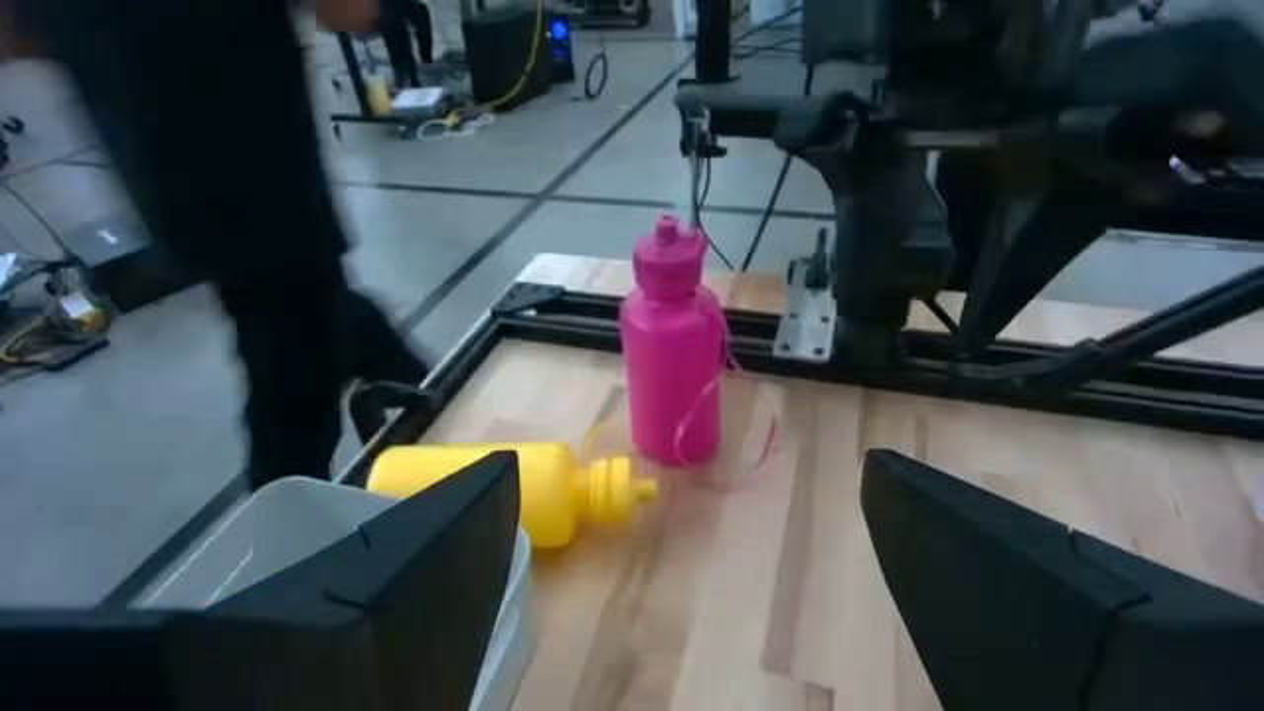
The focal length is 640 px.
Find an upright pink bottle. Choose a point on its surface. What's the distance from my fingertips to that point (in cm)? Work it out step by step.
Where the fingertips would meet: at (697, 473), depth ≈ 11.0 cm
Upright pink bottle: at (672, 344), depth ≈ 43.6 cm
Forward = object depth − fingertip depth = 43.6 − 11.0 = 32.6 cm
Right of the fingertips ≈ 1.3 cm
Down from the fingertips ≈ -3.1 cm
Distance = √(forward² + right² + down²) = √(32.6² + 1.3² + (-3.1)²) = 32.8 cm
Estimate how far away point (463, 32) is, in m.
4.084
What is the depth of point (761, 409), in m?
0.555
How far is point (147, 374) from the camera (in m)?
2.252
